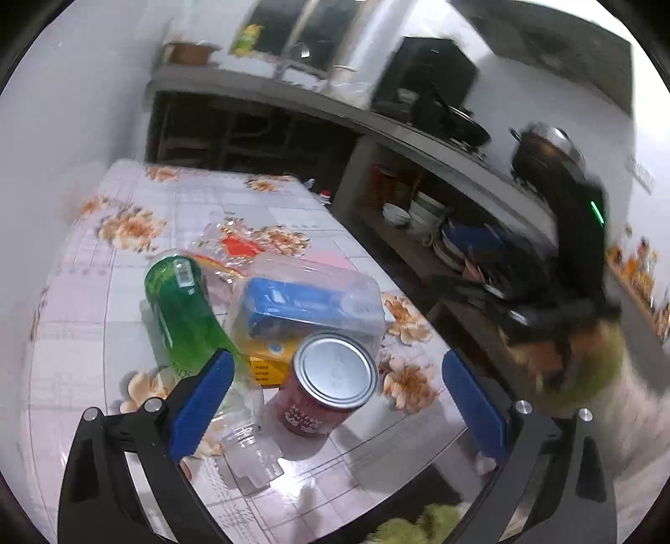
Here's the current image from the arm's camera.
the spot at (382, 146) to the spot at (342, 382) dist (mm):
1141
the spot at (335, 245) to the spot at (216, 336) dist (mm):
364
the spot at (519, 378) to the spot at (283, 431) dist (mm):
762
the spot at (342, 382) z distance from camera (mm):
177
